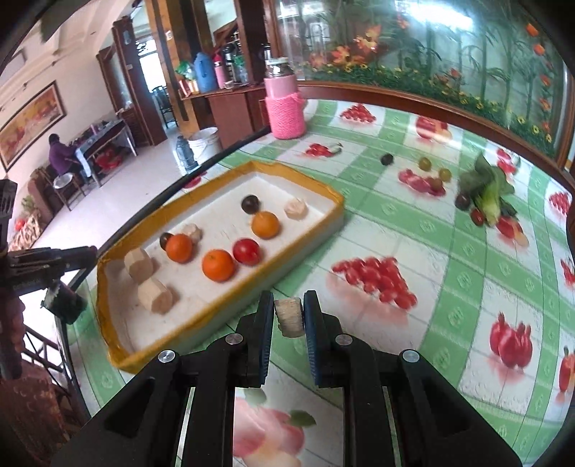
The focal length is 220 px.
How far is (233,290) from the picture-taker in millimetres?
169

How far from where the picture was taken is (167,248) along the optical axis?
0.795ft

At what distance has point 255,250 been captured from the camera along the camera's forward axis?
22.7cm

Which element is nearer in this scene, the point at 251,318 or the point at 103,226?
the point at 251,318

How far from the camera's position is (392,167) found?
1.112ft

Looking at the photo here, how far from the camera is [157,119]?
2.852 m

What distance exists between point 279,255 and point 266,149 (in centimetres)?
31.4

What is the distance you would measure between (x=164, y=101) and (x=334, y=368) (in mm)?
4895

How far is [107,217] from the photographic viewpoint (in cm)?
180.9

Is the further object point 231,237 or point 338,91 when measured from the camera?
point 338,91

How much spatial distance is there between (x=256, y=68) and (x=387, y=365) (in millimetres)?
1693

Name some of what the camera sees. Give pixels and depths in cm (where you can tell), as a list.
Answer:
- pale beige chunk (288, 316): 11.3 cm
- leafy green vegetable (491, 194)
- tray (223, 309): 17.2 cm

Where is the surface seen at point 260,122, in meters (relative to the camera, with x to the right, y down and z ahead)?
(-0.178, -0.815, 1.378)

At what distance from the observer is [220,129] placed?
1578 millimetres

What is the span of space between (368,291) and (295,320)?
4.66 inches

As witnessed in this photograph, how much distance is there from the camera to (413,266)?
8.35 inches

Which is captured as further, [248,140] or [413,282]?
[248,140]

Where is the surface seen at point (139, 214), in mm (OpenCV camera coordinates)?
(-264, -45, 334)
